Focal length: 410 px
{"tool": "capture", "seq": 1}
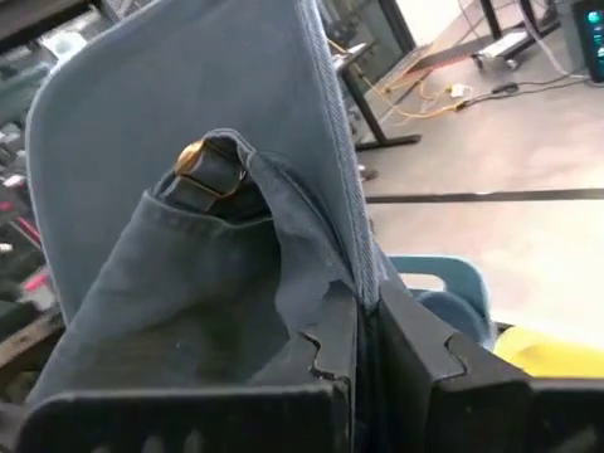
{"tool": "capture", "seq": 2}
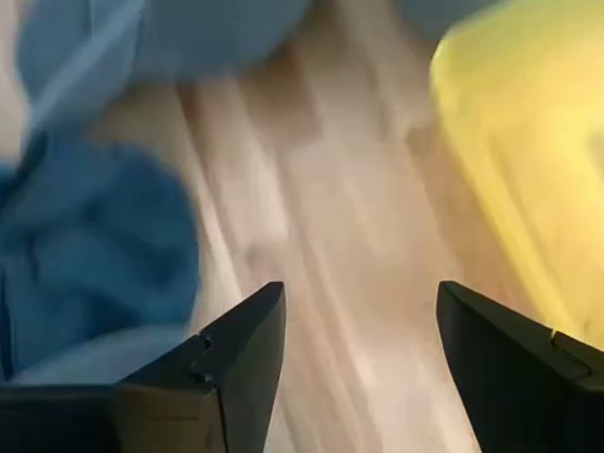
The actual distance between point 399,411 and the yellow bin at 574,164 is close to 0.18 metres.
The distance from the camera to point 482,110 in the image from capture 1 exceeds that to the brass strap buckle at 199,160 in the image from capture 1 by 2.78 metres.
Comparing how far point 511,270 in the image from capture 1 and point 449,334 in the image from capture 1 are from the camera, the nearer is point 449,334 in the image from capture 1.
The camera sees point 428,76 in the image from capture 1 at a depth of 4.28 metres.
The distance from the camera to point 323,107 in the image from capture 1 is 0.11 metres.
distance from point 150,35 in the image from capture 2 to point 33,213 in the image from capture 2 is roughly 0.14 metres
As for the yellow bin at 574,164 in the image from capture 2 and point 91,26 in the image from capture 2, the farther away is point 91,26 in the image from capture 2.
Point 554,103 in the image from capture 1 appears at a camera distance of 2.43 metres.
